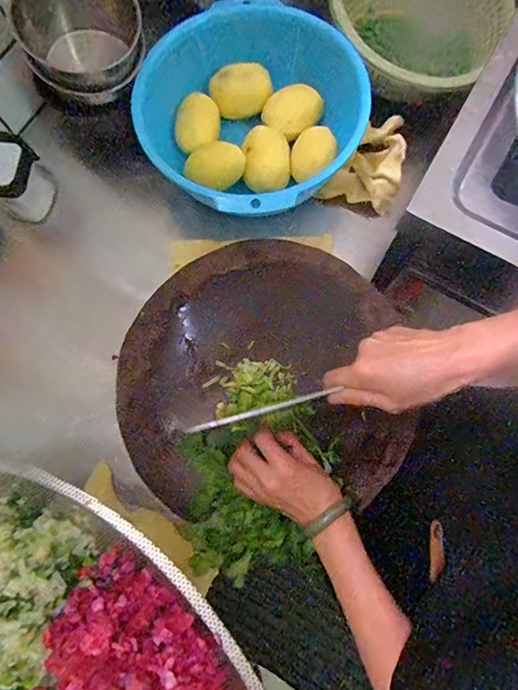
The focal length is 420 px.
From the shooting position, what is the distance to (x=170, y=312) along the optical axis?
564 mm

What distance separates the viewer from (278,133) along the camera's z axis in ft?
2.08

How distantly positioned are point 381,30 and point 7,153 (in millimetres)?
633

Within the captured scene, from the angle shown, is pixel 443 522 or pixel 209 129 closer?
pixel 443 522

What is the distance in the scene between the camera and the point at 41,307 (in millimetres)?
777

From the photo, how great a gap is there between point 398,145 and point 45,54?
0.52m

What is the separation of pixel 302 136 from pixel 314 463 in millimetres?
475

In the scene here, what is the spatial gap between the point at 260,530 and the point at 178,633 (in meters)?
0.13

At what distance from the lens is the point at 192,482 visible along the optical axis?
1.598 feet

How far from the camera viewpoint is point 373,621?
370mm

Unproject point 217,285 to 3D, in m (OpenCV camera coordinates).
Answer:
(-0.055, -0.081, 0.571)

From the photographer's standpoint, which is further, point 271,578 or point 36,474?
point 271,578

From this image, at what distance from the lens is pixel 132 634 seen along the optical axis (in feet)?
1.21

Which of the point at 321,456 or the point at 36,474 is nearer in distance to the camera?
the point at 36,474

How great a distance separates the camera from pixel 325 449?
1.650ft

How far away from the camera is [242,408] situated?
51.8cm

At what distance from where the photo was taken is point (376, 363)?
362 millimetres

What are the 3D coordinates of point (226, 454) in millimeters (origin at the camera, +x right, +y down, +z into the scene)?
(-38, 130, 499)

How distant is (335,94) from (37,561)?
2.271ft

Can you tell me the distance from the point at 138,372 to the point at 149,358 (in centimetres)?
2.3

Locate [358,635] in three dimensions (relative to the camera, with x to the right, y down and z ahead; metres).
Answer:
(0.090, 0.263, 0.378)

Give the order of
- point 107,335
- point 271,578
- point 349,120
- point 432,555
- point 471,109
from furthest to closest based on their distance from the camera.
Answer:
point 107,335 > point 349,120 > point 471,109 > point 271,578 > point 432,555

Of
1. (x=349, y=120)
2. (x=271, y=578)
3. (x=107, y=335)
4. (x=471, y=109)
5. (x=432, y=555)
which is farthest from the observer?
(x=107, y=335)
